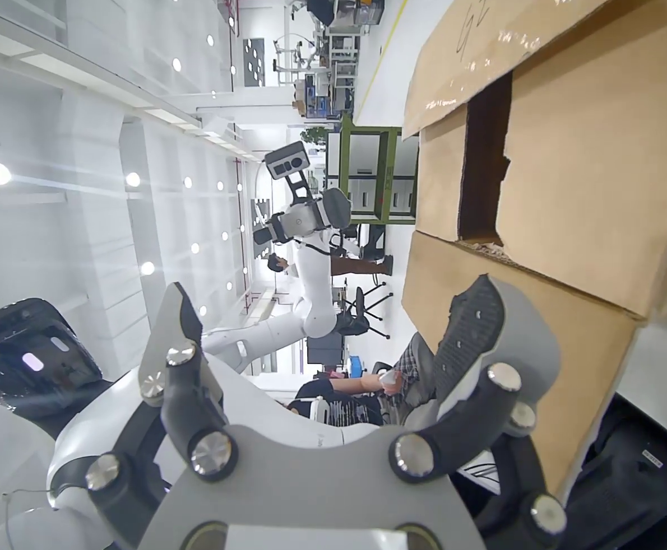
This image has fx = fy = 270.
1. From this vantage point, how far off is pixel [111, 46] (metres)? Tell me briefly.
Pixel [111, 46] has a depth from the camera of 3.38 meters.
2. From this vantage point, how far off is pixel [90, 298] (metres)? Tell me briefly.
Pixel [90, 298] has a depth from the camera of 3.85 meters.
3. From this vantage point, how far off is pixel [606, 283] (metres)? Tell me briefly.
Pixel [606, 283] has a depth from the camera of 0.13 meters.
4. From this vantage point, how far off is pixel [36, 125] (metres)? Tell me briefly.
Pixel [36, 125] has a depth from the camera of 2.93 meters.
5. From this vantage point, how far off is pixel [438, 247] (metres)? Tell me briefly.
Pixel [438, 247] has a depth from the camera of 0.32 meters.
